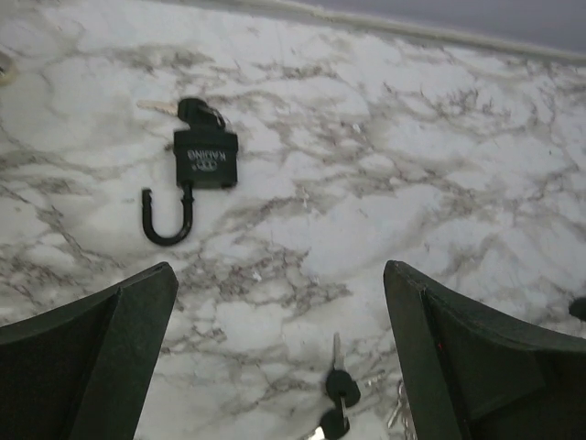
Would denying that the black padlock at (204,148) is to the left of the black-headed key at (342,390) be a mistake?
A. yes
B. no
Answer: A.
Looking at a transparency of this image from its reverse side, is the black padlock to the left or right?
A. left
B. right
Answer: B.
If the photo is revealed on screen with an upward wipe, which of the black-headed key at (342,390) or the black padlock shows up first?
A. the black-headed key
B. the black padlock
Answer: A.
